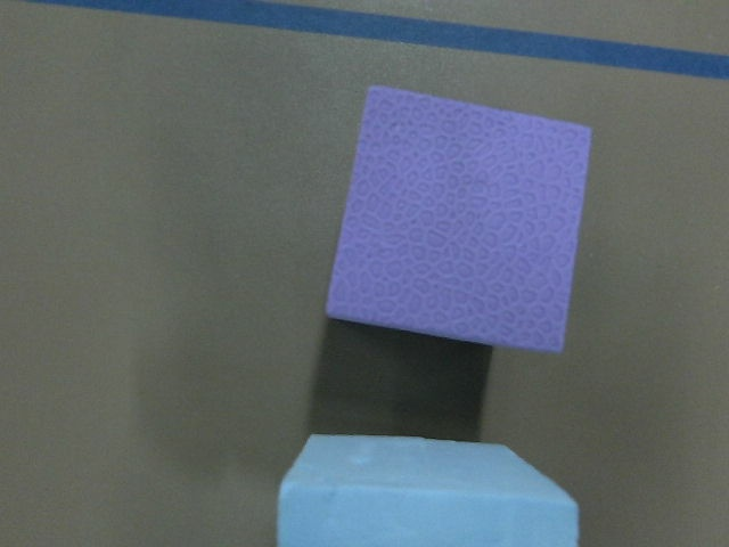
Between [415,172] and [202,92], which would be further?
[202,92]

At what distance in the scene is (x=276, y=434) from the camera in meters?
0.185

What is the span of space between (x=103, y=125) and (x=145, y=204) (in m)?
0.033

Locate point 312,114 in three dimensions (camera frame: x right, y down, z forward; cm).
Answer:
(-1.9, -5.9, 19.6)

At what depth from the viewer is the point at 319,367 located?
188 mm

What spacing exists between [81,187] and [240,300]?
0.070 metres

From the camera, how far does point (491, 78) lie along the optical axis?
0.202 metres

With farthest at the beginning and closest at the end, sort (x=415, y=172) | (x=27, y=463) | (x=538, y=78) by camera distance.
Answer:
1. (x=538, y=78)
2. (x=27, y=463)
3. (x=415, y=172)

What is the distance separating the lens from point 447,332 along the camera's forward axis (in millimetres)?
131

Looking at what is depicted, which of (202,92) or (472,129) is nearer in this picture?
(472,129)

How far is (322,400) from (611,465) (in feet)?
0.352

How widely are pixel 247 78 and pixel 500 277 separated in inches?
4.91

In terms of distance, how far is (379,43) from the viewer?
0.201m

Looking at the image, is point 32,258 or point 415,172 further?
point 32,258

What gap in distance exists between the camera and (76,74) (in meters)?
0.193

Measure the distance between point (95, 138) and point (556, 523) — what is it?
0.620 ft

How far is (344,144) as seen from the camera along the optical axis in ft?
0.643

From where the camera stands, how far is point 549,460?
0.190m

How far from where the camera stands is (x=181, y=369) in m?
0.185

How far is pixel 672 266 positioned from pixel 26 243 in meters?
0.237

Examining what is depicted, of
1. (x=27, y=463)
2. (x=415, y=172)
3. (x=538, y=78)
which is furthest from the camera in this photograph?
(x=538, y=78)

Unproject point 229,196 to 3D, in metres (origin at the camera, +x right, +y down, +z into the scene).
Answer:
(-0.049, -0.027, 0.192)

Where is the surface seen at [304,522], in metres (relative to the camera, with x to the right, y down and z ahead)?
(-0.011, 0.047, 0.098)
